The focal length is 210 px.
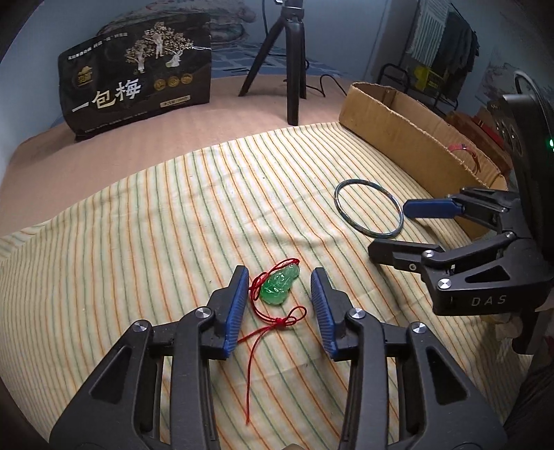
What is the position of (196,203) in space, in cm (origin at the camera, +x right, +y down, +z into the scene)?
(-6.2, -1.2, 15.7)

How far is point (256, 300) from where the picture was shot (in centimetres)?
12.0

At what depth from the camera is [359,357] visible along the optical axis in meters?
0.055

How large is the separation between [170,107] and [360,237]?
30.1 cm

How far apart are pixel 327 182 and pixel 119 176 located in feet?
0.673

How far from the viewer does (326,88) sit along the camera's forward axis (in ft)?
1.327

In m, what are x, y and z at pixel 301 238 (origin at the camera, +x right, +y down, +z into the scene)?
(0.017, 0.014, 0.151)

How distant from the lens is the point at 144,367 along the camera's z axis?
0.152 feet

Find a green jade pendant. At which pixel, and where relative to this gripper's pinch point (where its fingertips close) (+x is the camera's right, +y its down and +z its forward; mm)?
[279, 286], offset (1, 7, -4)

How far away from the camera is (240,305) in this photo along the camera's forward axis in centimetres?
9.3

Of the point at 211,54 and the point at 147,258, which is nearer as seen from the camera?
the point at 147,258

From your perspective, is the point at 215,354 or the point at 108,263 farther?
the point at 108,263

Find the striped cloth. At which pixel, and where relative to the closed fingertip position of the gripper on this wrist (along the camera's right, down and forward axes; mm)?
(156,242), offset (-84, -18, 1)

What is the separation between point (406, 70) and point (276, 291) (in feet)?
8.265

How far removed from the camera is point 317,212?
169 mm

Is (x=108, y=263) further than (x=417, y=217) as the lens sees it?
No

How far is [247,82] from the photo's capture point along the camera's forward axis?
30.7cm

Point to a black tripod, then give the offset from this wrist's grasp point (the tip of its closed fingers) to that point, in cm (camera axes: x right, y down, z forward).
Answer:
[291, 62], offset (1.8, -24.3, 9.9)

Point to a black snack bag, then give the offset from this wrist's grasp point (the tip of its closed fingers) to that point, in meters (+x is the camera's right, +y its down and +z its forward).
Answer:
(135, 73), offset (-0.194, -0.234, 0.061)

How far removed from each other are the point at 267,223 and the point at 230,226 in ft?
0.090

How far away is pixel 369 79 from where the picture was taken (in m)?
1.747

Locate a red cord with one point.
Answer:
(280, 322)
